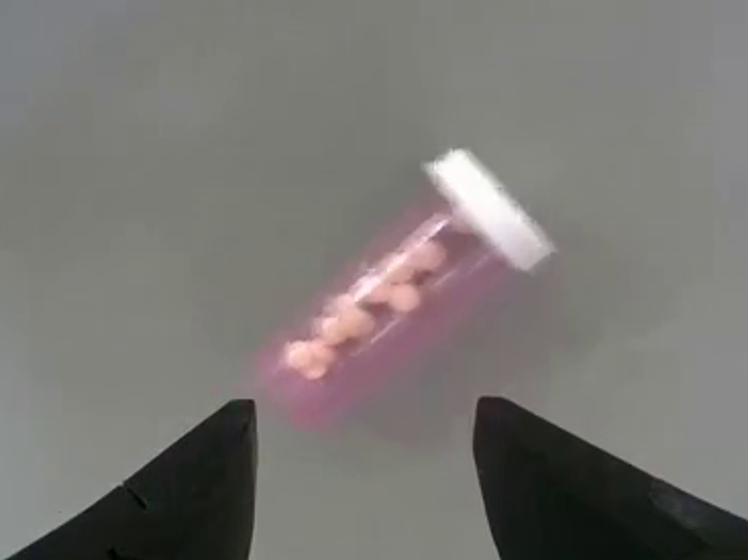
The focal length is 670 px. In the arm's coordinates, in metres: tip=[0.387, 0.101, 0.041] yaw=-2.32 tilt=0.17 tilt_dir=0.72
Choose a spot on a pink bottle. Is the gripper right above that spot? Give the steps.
Pink bottle: pixel (465, 241)
Spot straight below the gripper: (400, 326)
Gap right in the image: about 0.013 m
Gap up in the image: about 0.021 m
Image right, in the arm's axes = (cos(yaw), sin(yaw)) = (cos(-2.32), sin(-2.32)) = (-0.681, -0.732)
Image up, in the arm's axes = (-sin(yaw), cos(yaw)) = (0.732, -0.681)
Move = gap right * image right + gap up * image up = 0.013 * (-0.681, -0.732) + 0.021 * (0.732, -0.681) = (0.007, -0.024) m
New position = tip + move = (0.387, 0.101) + (0.007, -0.024) = (0.394, 0.077) m
Distance to move = sqrt(0.007^2 + (-0.024)^2) = 0.025 m
Lined up (within 0.02 m)? 0.025 >= 0.02, so no
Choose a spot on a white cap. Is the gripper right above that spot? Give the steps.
White cap: pixel (477, 196)
Spot straight below the gripper: (400, 326)
Gap right in the image: about 0.015 m
Gap up in the image: about 0.031 m
Image right, in the arm's axes = (cos(yaw), sin(yaw)) = (cos(-2.32), sin(-2.32)) = (-0.681, -0.732)
Image up, in the arm's axes = (-sin(yaw), cos(yaw)) = (0.732, -0.681)
Move = gap right * image right + gap up * image up = 0.015 * (-0.681, -0.732) + 0.031 * (0.732, -0.681) = (0.012, -0.032) m
New position = tip + move = (0.387, 0.101) + (0.012, -0.032) = (0.399, 0.069) m
Distance to move = sqrt(0.012^2 + (-0.032)^2) = 0.034 m
Lined up (within 0.02 m)? 0.034 >= 0.02, so no
